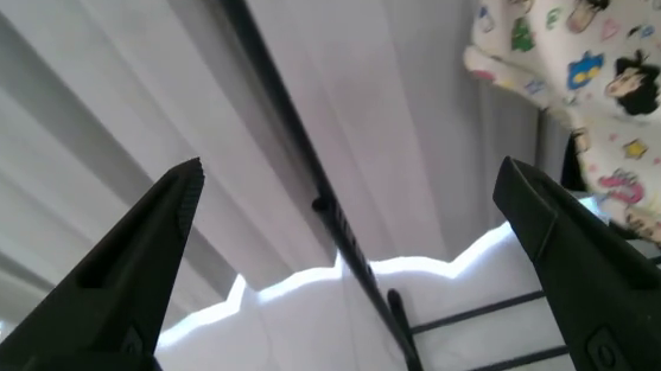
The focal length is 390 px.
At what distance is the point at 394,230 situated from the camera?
103.9 centimetres

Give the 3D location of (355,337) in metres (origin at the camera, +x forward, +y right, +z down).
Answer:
(1.097, 0.071, 0.430)

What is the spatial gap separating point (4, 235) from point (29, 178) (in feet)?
0.692

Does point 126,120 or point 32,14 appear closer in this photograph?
point 32,14

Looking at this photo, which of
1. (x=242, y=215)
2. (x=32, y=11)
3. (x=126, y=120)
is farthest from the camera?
(x=242, y=215)

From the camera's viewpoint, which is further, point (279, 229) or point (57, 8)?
point (279, 229)

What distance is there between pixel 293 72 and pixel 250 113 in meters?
0.138

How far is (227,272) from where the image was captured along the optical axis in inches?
45.91

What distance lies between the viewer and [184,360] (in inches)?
46.55

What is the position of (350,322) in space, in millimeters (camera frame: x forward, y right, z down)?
(1124, 59, 399)

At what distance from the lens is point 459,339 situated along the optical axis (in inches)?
40.17

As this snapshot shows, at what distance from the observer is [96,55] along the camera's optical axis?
63.0 cm

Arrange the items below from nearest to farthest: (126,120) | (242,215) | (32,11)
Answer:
(32,11) < (126,120) < (242,215)

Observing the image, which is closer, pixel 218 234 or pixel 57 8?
pixel 57 8

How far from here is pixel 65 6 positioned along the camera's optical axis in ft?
1.868

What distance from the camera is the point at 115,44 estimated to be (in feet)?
2.052

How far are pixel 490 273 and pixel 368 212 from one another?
40.7 centimetres

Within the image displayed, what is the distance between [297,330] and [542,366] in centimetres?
64.6

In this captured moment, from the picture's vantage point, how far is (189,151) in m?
0.813

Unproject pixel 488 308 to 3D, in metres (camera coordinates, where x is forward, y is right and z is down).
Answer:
(1.041, 0.422, 0.330)

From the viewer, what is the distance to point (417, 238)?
1.048 m

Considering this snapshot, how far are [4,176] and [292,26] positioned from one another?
652 millimetres

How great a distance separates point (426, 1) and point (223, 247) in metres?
0.783
